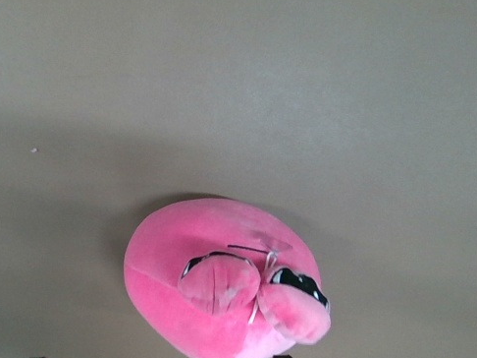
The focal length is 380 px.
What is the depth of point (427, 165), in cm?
39.0
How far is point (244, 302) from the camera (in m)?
0.251
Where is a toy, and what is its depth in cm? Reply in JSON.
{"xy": [221, 277], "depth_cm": 24.5}
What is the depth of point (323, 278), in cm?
42.9
